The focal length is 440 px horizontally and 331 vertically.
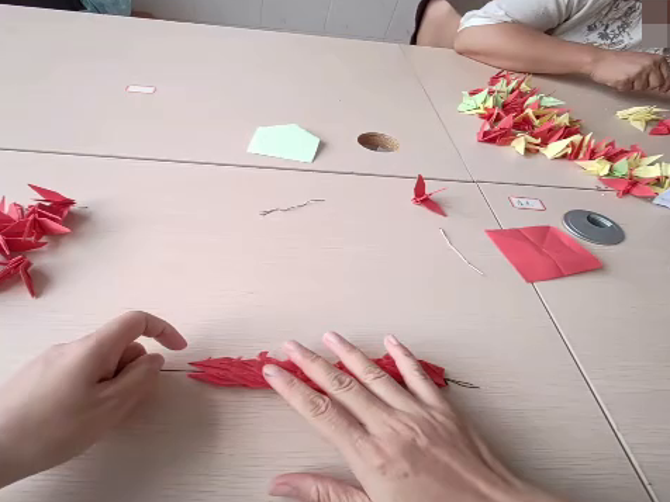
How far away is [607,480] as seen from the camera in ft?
1.013

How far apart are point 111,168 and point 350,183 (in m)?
0.252

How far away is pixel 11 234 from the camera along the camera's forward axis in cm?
32.7

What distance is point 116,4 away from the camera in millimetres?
1288

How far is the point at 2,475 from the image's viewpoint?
17.8cm

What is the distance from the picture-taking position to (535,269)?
439 mm

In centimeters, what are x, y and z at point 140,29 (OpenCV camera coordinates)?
(-33.9, -51.2, 71.0)

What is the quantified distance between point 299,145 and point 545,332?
34.7 centimetres

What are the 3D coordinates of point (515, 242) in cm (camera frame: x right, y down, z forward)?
(17.5, -1.3, 46.3)

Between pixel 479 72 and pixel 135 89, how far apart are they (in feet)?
1.974

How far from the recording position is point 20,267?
311mm

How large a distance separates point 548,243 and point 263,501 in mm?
384

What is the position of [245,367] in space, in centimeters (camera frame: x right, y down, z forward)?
(-6.0, 9.9, 28.7)

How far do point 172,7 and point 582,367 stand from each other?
2074 millimetres

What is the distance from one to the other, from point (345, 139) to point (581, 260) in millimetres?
312

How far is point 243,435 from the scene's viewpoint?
0.277m

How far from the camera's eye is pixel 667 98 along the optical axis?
82.5cm

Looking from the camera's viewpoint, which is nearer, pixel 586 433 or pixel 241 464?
pixel 241 464

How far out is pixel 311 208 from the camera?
0.445 meters

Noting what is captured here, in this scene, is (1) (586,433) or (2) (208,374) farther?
(1) (586,433)
